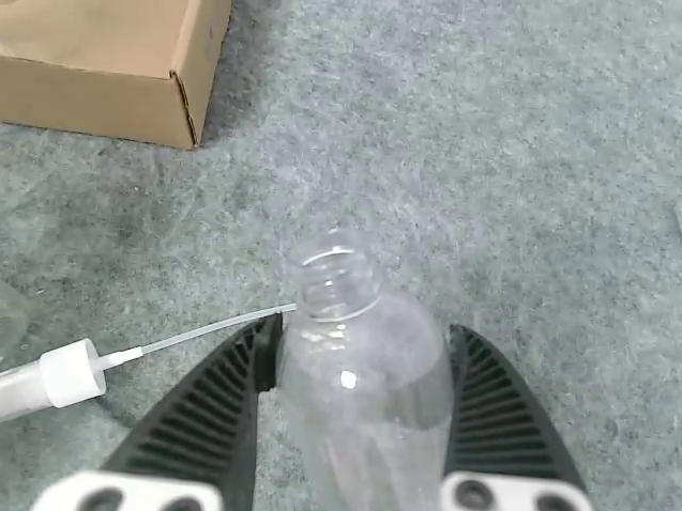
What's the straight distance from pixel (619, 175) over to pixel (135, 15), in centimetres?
Approximately 28.3 centimetres
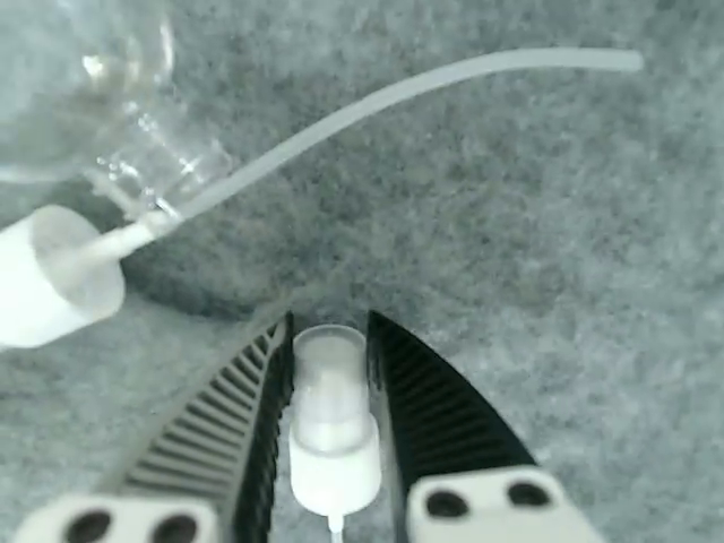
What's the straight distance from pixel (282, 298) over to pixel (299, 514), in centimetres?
Approximately 7.2 centimetres
